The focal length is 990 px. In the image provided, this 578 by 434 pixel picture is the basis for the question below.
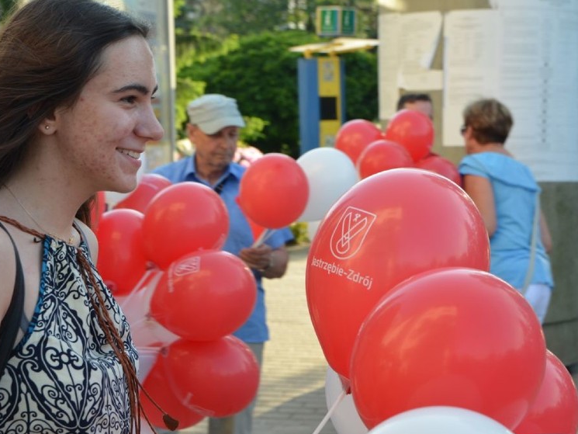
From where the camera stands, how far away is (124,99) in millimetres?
2127

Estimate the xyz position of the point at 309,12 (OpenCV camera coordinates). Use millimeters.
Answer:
(790, -8016, 38684)

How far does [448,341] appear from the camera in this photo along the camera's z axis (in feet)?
6.33

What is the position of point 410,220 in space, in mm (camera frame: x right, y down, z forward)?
(277, 7, 2257)

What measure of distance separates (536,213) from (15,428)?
3.68m

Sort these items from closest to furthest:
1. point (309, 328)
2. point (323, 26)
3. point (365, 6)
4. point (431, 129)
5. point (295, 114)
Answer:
point (431, 129)
point (309, 328)
point (323, 26)
point (295, 114)
point (365, 6)

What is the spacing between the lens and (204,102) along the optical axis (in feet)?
16.0

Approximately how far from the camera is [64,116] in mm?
2080

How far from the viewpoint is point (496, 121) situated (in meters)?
5.16

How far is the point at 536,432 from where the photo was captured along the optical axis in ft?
7.43

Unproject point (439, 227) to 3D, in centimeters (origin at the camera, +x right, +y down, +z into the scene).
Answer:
(34, 2, 224)

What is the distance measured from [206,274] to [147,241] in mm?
317

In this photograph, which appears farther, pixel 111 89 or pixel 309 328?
pixel 309 328

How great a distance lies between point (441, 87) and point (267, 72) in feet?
64.8

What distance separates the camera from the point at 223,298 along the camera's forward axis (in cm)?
340

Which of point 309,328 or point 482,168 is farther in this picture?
point 309,328

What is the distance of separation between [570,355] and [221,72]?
20.4 m

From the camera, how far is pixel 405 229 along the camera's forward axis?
226 cm

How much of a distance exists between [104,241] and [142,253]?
16 centimetres

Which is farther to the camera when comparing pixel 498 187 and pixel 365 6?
pixel 365 6

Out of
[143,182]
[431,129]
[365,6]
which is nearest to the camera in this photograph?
[143,182]

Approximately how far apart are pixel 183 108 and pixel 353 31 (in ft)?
17.8

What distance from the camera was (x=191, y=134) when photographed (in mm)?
4920
